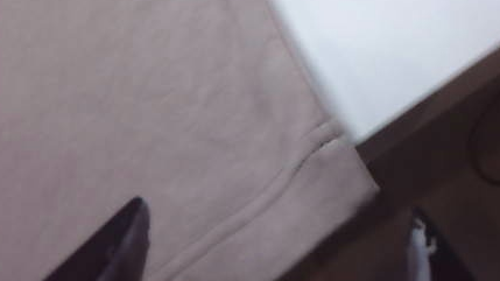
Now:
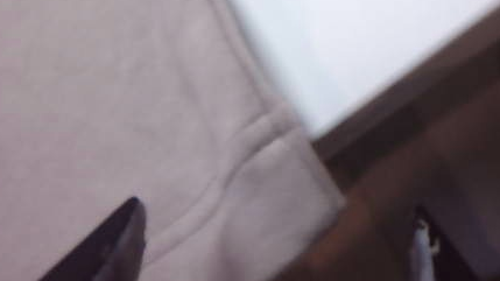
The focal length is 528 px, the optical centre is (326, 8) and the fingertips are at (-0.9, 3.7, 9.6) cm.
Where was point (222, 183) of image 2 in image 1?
[290, 172]
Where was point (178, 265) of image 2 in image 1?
[244, 241]
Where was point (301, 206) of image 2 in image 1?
[349, 185]
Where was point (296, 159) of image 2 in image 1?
[348, 153]
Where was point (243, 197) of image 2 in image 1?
[308, 179]
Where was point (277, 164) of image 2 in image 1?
[334, 156]
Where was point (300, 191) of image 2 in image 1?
[350, 175]
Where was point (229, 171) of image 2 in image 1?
[298, 162]
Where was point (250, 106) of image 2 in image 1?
[316, 115]
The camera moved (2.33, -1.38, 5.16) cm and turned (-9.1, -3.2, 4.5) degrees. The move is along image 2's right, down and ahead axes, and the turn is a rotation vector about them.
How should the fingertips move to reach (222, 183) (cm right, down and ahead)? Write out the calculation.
Match in image 1: (290, 172)
Lens distortion: small
Without the rotation = (290, 172) rotated by (9.1, 3.2, -4.5) degrees = (330, 85)
Parallax in x = 330 − 222 = 108 px
Pixels from centre = 330 − 326 = 4 px
Depth = (focal length × move right − pixels from centre × move ahead) / parallax = (528 × 2.33 − 4 × 5.16) / 108 = (1230.24 − 20.64) / 108 = 1209.6 / 108 = 11.2 cm
Right of the camera = (x − centre x) × depth / focal length = (222 − 326) × 11.2 / 528 = -2.2 cm
Down from the camera = (y − centre y) × depth / focal length = (183 − 8) × 11.2 / 528 = 3.7 cm
Offset = (right, down, depth) − fingertips = (-2.2, 3.7, 11.2) − (-0.9, 3.7, 9.6) = (-1.3, 0.0, 1.6) cm
Is that point where the fingertips would close? maybe
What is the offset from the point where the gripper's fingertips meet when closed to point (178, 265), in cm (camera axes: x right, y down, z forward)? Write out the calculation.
Match in image 1: (244, 241)
Lens distortion: small
Without the rotation = (244, 241) rotated by (9.1, 3.2, -4.5) degrees = (292, 150)
Parallax in y = 150 − 265 = -115 px
Pixels from centre = 150 − 8 = 142 px
Depth = (focal length × move down − pixels from centre × move ahead) / parallax = (528 × (-1.38) − 142 × 5.16) / (-115) = (-728.64 − 732.72) / (-115) = -1461.36 / (-115) = 12.7 cm
Right of the camera = (x − centre x) × depth / focal length = (178 − 326) × 12.7 / 528 = -3.6 cm
Down from the camera = (y − centre y) × depth / focal length = (265 − 8) × 12.7 / 528 = 6.2 cm
Offset = (right, down, depth) − fingertips = (-3.6, 6.2, 12.7) − (-0.9, 3.7, 9.6) = (-2.7, 2.5, 3.1) cm
Is that point where the fingertips would close? no
